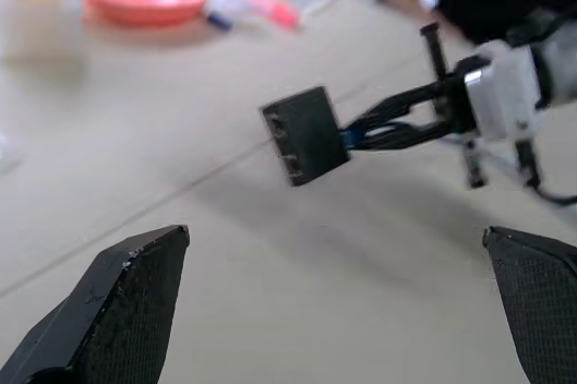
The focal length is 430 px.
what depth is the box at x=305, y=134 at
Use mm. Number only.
290

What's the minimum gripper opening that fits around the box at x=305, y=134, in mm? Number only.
44

